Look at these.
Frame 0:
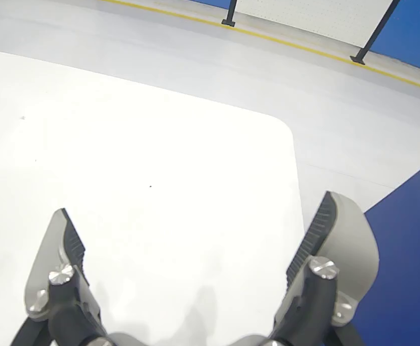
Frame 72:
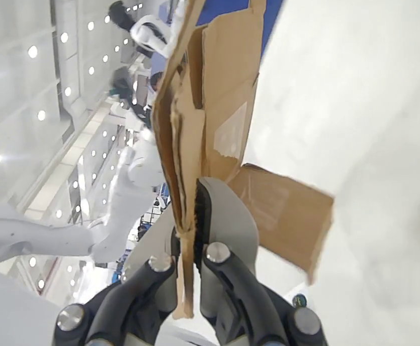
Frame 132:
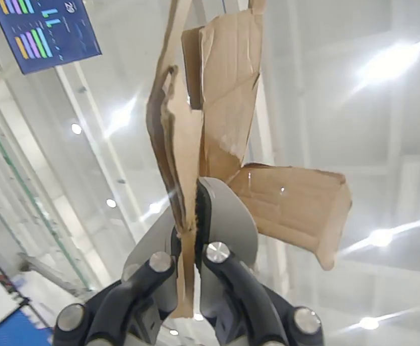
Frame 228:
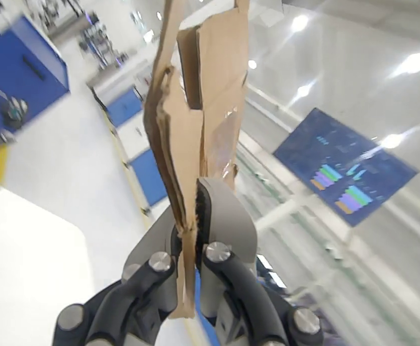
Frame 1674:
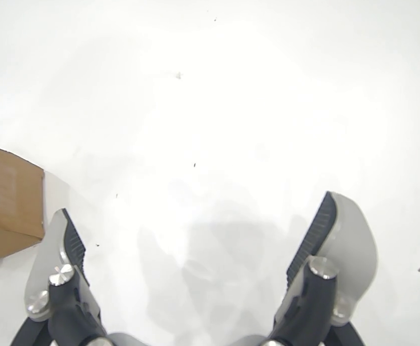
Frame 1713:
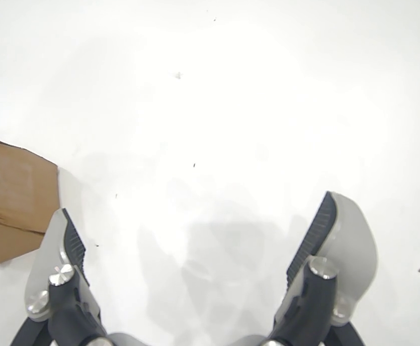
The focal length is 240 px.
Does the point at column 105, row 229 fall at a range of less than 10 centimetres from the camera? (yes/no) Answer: no
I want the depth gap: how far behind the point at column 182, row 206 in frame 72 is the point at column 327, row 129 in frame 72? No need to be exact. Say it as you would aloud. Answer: twenty-three centimetres
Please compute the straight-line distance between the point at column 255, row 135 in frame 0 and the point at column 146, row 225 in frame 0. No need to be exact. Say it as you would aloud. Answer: twenty-nine centimetres
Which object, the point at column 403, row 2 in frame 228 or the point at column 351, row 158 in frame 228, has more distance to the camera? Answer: the point at column 351, row 158 in frame 228
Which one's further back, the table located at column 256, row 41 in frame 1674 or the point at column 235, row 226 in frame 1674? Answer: the table located at column 256, row 41 in frame 1674
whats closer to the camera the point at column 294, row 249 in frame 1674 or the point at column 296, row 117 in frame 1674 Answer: the point at column 294, row 249 in frame 1674
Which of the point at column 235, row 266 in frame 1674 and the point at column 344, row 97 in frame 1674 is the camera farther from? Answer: the point at column 344, row 97 in frame 1674
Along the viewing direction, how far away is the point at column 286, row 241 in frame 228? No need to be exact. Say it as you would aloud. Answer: four hundred sixty centimetres
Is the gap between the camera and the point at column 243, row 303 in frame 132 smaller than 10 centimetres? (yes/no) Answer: yes
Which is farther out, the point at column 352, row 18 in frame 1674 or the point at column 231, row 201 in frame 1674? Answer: the point at column 352, row 18 in frame 1674
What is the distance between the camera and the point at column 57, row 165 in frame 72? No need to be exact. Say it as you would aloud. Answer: five hundred eighty-three centimetres
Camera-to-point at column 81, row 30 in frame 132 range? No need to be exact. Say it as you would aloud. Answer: three hundred three centimetres
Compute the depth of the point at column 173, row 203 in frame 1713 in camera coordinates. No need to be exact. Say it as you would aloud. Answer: twenty centimetres
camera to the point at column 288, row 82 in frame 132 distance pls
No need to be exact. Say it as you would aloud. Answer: three hundred fifty-six centimetres
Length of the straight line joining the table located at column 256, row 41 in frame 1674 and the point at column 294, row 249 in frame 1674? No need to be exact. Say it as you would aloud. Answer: twenty centimetres
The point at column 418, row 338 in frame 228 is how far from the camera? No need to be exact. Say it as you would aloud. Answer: three hundred fifty centimetres
